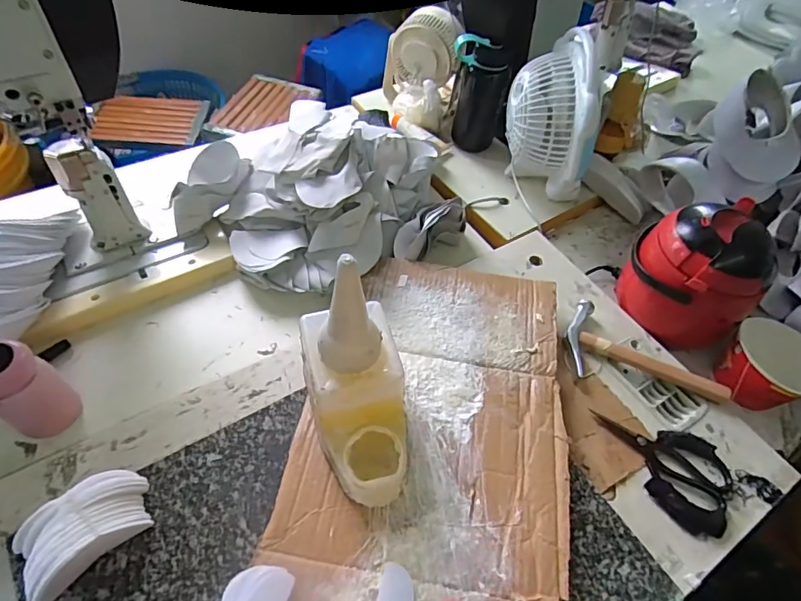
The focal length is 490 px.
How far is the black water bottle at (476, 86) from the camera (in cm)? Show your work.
Edge pixels: (481, 36), (476, 153)
True span ~ 23.7 cm
Span in pixels = sqrt((481 - 476)**2 + (153 - 36)**2) = 117 px
Depth = focal length * true span / span in pixels = 490 * 23.7 / 117 = 99.3 cm
